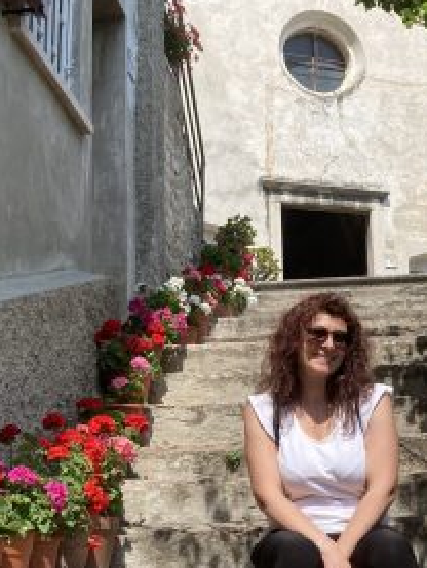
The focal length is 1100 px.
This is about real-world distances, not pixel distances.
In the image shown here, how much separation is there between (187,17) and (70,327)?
10.7 m

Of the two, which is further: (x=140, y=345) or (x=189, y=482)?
(x=140, y=345)

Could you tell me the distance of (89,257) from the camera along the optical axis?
20.7ft

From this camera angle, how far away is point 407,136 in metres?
16.1

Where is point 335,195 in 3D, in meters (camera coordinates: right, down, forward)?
(1.71, -1.23, 15.37)

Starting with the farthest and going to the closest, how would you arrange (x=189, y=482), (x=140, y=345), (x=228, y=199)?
(x=228, y=199)
(x=140, y=345)
(x=189, y=482)

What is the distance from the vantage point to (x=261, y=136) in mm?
15248

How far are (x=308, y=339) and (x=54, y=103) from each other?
108 inches

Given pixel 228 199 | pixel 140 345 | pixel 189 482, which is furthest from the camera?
pixel 228 199

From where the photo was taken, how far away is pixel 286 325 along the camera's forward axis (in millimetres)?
3332

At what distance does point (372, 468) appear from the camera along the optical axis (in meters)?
3.06

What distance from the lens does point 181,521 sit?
14.0 ft

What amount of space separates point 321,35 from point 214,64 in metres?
2.08

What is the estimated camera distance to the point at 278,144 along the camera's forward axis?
15.4m

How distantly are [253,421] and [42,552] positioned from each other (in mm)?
950

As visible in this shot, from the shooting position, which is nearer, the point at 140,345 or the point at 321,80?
the point at 140,345

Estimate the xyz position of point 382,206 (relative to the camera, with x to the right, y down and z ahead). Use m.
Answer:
(2.42, -1.12, 15.71)

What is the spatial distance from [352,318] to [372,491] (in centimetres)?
57

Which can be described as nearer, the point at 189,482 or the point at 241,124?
the point at 189,482

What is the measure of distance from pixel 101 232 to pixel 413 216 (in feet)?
31.3

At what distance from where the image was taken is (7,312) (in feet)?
14.0

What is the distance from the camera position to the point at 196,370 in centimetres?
580

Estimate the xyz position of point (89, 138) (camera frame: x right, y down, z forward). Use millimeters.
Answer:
(-674, -795, 6230)
